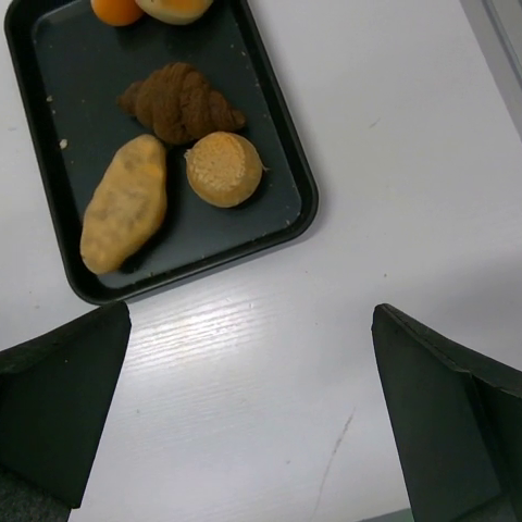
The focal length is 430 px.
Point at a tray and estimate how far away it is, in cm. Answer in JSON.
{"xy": [234, 76], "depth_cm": 41.0}
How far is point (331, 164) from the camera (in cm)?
38.7
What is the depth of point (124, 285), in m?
0.402
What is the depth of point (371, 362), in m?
0.362
